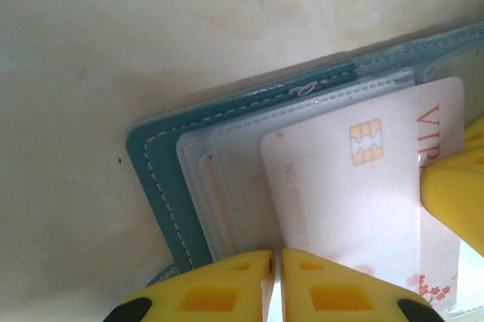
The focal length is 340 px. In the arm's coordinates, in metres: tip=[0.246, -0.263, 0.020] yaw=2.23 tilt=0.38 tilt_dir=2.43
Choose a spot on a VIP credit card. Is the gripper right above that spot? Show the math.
VIP credit card: at (346, 206)
Where the gripper would land: (263, 245)
Gap right in the image: about 0.019 m
Gap up in the image: about 0.016 m
Image right, in the arm's axes = (cos(yaw), sin(yaw)) = (cos(2.23), sin(2.23)) = (-0.612, 0.790)
Image up, in the arm's axes = (-sin(yaw), cos(yaw)) = (-0.790, -0.612)
Move = gap right * image right + gap up * image up = 0.019 * (-0.612, 0.790) + 0.016 * (-0.790, -0.612) = (-0.024, 0.005) m
Target = tip + move = (0.246, -0.263) + (-0.024, 0.005) = (0.222, -0.258) m
Distance to move = sqrt((-0.024)^2 + 0.005^2) = 0.025 m
Lined up (within 0.02 m)? 0.025 >= 0.02, so no
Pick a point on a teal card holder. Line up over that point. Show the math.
Teal card holder: at (156, 173)
Where the gripper would land: (263, 245)
Gap right in the image: about -0.028 m
Gap up in the image: about 0.031 m
Image right, in the arm's axes = (cos(yaw), sin(yaw)) = (cos(2.23), sin(2.23)) = (-0.612, 0.790)
Image up, in the arm's axes = (-sin(yaw), cos(yaw)) = (-0.790, -0.612)
Move = gap right * image right + gap up * image up = -0.028 * (-0.612, 0.790) + 0.031 * (-0.790, -0.612) = (-0.007, -0.041) m
Target = tip + move = (0.246, -0.263) + (-0.007, -0.041) = (0.239, -0.304) m
Distance to move = sqrt((-0.007)^2 + (-0.041)^2) = 0.042 m
Already lined up (within 0.02 m)? 0.042 >= 0.02, so no
